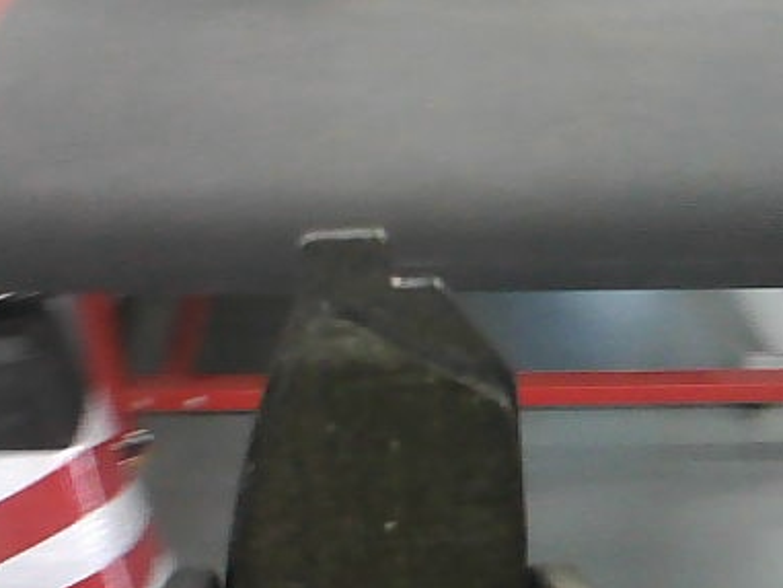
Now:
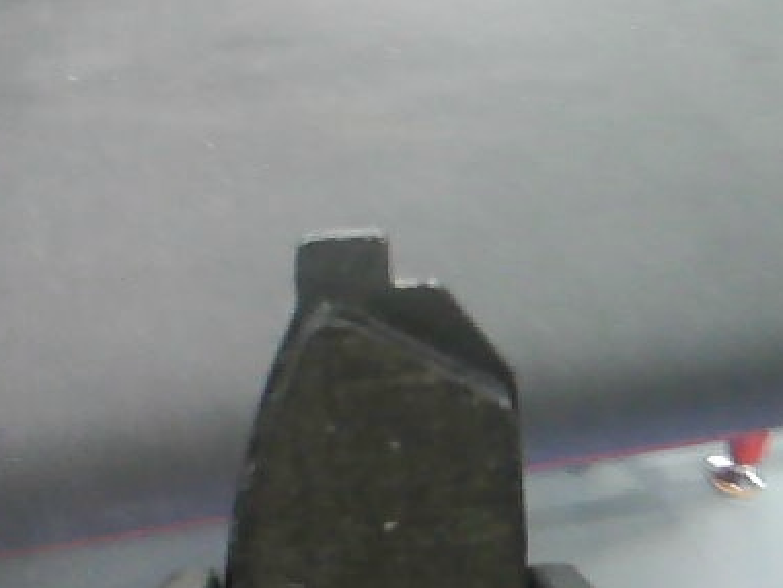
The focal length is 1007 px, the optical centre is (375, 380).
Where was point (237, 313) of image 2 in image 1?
[512, 145]
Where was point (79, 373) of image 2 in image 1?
[399, 169]
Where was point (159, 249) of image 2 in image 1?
[453, 100]
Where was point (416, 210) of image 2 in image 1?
[653, 92]
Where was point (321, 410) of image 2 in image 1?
moved
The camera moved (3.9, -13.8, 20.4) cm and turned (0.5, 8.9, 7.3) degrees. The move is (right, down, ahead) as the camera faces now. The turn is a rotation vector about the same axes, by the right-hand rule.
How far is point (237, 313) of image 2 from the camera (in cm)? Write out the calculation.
In image 1: (512, 145)
Lens distortion: small
Corrected for the turn = (512, 145) rotated by (-0.5, -8.9, -7.3) degrees = (325, 150)
Disparity in y = 150 − 313 = -163 px
Pixels from centre = 150 − 380 = -230 px
Depth = (focal length × move down − pixels from centre × move ahead) / disparity = (1007 × (-13.8) − (-230) × 20.4) / (-163) = (-13896.6 − (-4692)) / (-163) = -9204.6 / (-163) = 56.5 cm
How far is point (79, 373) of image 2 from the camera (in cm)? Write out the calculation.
In image 1: (399, 169)
Lens distortion: small
Corrected for the turn = (399, 169) rotated by (-0.5, -8.9, -7.3) degrees = (215, 185)
Disparity in y = 185 − 373 = -188 px
Pixels from centre = 185 − 380 = -195 px
Depth = (focal length × move down − pixels from centre × move ahead) / disparity = (1007 × (-13.8) − (-195) × 20.4) / (-188) = (-13896.6 − (-3978)) / (-188) = -9918.6 / (-188) = 52.8 cm
